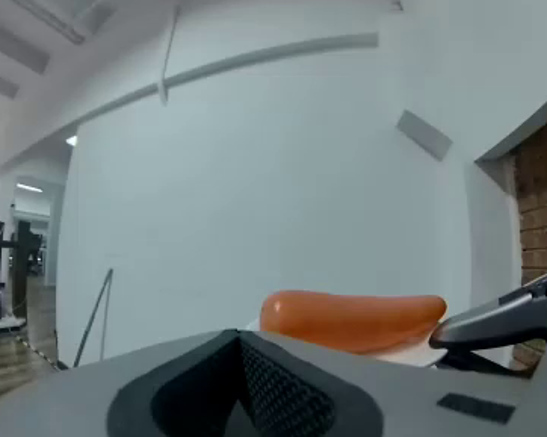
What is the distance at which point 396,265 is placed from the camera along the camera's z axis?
0.831m

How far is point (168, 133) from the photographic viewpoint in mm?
1167

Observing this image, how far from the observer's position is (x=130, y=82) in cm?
126.1

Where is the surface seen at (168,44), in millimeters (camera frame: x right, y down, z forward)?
(-662, -1189, 1212)

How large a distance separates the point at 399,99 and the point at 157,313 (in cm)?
146.9

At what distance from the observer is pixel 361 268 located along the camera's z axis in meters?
0.858

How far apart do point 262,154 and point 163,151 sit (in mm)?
581

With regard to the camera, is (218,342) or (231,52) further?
(231,52)

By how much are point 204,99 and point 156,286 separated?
1.057 m

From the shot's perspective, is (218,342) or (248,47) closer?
(218,342)

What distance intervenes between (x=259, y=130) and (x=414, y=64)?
731 mm

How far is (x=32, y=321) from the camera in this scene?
5.687 ft

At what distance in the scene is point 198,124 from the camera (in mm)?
1126

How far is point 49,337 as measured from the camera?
1.536 meters

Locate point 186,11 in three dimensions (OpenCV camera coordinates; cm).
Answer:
(-57.1, -154.0, 125.4)

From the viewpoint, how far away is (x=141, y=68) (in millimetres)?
1257
